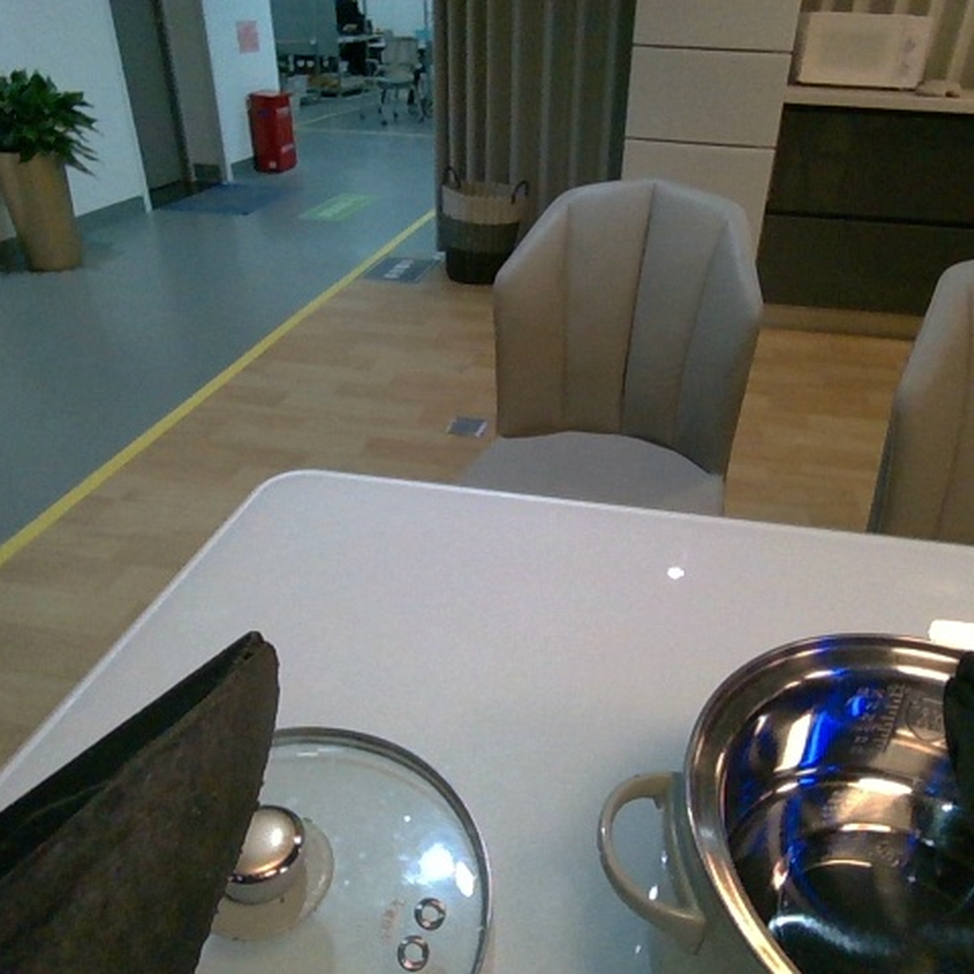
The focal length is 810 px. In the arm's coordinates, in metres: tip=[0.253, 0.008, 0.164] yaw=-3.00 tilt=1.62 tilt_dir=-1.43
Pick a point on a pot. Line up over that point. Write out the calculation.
Pot: pixel (839, 810)
Going straight down, the gripper lands: below the image
Error right in the image ≈ 0.163 m
Error up in the image ≈ 0.226 m
Image right, in the arm's axes = (cos(yaw), sin(yaw)) = (cos(-3.00), sin(-3.00)) = (-0.990, -0.141)
Image up, in the arm's axes = (-sin(yaw), cos(yaw)) = (0.141, -0.990)
Move = error right × image right + error up × image up = 0.163 × (-0.990, -0.141) + 0.226 × (0.141, -0.990) = (-0.130, -0.247) m
New position = tip + move = (0.253, 0.008) + (-0.130, -0.247) = (0.123, -0.239) m
Length of the move = √((-0.130)² + (-0.247)²) = 0.279 m
Lined up already (within 0.02 m)? 0.279 ≥ 0.02, so no
